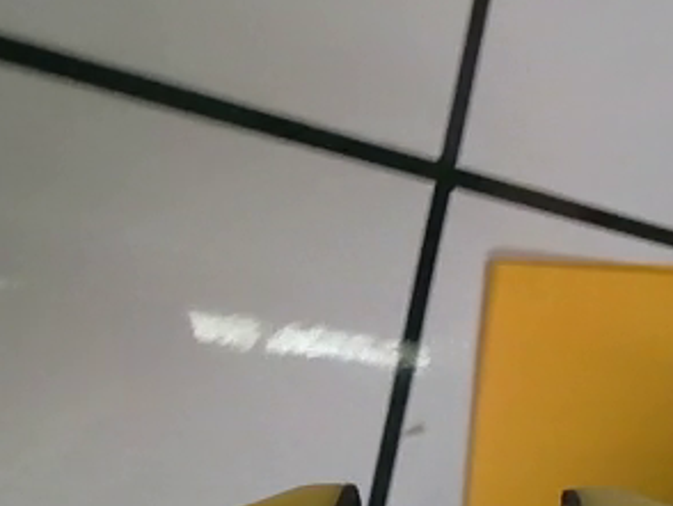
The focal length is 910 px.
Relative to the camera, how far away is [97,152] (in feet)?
0.422

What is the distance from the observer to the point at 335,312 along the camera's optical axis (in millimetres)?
147

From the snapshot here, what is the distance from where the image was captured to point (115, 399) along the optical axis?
133 mm

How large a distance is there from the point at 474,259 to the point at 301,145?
0.039 meters

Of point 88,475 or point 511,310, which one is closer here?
point 88,475

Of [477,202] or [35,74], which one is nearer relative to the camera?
[35,74]

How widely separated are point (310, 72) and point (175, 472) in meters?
0.063

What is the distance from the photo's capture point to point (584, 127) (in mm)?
168

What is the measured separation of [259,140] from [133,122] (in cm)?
1.9

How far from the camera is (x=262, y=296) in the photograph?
141 millimetres

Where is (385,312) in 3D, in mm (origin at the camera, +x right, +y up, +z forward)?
(8, -10, 152)

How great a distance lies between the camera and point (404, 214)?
0.152m

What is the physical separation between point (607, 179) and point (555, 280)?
0.91 inches

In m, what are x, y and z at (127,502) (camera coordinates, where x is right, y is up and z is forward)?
(-0.029, -0.035, 0.135)

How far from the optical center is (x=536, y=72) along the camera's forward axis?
16.1 cm

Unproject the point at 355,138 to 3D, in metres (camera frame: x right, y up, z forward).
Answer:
(0.003, 0.019, 0.146)

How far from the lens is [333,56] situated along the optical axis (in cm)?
14.3

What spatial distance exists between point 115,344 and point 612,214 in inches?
3.78

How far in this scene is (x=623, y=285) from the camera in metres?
0.176

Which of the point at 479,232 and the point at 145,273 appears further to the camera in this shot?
the point at 479,232

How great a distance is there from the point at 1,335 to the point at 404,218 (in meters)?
0.063
